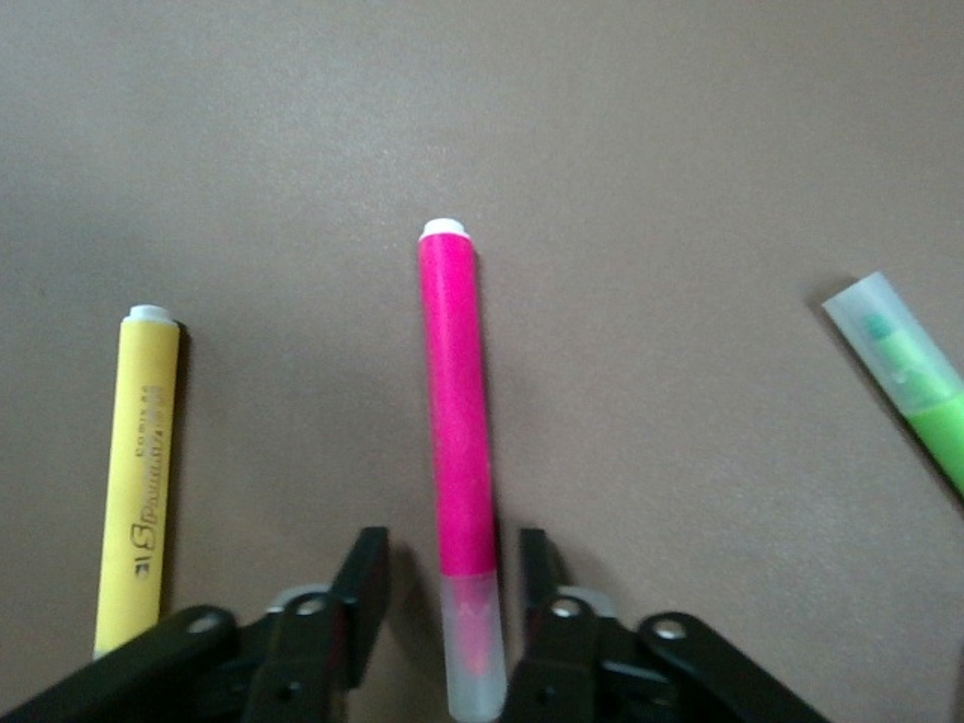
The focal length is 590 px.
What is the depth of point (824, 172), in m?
0.16
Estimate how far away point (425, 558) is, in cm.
16.0
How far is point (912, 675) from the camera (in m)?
0.14
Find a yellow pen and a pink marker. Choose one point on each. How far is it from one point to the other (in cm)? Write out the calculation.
Yellow pen: pixel (131, 561), depth ≈ 16.2 cm
Pink marker: pixel (446, 255), depth ≈ 16.0 cm
Difference in the image plane ≈ 12.2 cm
Depth difference = 16.2 - 16.0 = 0.2 cm
Total distance = sqrt(difference in the image plane^2 + depth difference^2) = sqrt(12.2^2 + 0.2^2) = 12.2 cm
